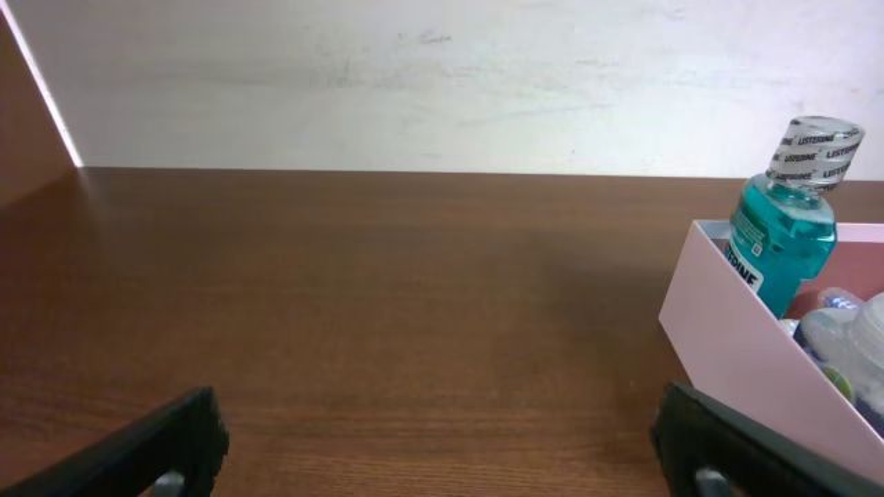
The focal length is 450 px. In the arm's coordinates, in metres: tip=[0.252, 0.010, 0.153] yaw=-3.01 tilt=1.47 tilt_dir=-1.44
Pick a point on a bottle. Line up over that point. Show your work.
Bottle: at (783, 236)
Going straight down, the gripper lands: below the picture
Error right in the picture: about 0.183 m
Error up in the picture: about 0.143 m
Picture right, in the arm's axes = (cos(yaw), sin(yaw)) = (cos(-3.01), sin(-3.01)) = (-0.991, -0.131)
Picture up, in the arm's axes = (-sin(yaw), cos(yaw)) = (0.131, -0.991)
Move = error right * picture right + error up * picture up = 0.183 * (-0.991, -0.131) + 0.143 * (0.131, -0.991) = (-0.163, -0.166) m
Goal = tip + move = (0.252, 0.010) + (-0.163, -0.166) = (0.089, -0.156) m
Length of the move = sqrt((-0.163)^2 + (-0.166)^2) = 0.233 m
Lined up to begin with (within 0.02 m)? 0.233 >= 0.02, so no
